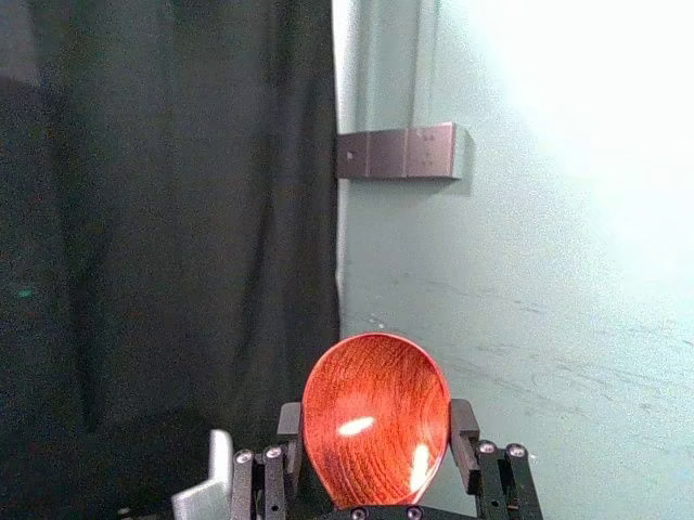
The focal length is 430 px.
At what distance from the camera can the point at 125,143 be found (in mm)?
677

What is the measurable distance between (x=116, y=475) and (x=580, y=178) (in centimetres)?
89.9

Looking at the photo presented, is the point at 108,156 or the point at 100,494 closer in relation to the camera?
the point at 108,156

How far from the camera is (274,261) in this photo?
33.96 inches

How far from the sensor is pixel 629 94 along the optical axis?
0.55 metres

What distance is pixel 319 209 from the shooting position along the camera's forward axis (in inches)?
34.35

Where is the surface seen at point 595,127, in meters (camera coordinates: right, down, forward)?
(0.339, -0.182, 0.575)

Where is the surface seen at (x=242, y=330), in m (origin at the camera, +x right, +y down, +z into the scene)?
(-0.209, 0.141, 0.862)

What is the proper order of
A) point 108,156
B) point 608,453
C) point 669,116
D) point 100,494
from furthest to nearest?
point 100,494
point 108,156
point 608,453
point 669,116

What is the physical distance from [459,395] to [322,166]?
50.4cm

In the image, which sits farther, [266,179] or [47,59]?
[266,179]

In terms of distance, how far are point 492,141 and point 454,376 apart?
405 millimetres

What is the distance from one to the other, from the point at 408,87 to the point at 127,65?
0.47 metres

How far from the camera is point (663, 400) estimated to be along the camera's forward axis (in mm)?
549

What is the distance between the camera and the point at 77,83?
627 mm

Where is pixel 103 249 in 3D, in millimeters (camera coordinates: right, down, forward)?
(-391, -18, 683)

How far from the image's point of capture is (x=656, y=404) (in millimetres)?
554

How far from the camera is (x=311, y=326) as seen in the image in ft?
2.96

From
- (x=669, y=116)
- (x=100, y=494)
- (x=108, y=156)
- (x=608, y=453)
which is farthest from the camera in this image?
(x=100, y=494)

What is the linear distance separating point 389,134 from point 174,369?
1.938 feet

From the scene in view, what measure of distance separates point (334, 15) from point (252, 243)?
1.535 feet

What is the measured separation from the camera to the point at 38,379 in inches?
25.82

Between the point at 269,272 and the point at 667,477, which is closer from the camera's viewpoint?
the point at 667,477
